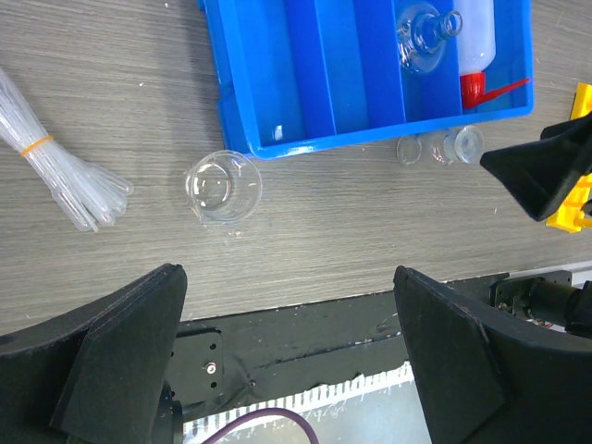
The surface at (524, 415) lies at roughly 6.8 cm from the camera.
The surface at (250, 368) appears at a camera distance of 38.3 cm.
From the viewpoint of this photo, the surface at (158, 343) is 11.9 cm away.
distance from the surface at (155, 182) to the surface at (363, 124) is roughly 23.0 cm
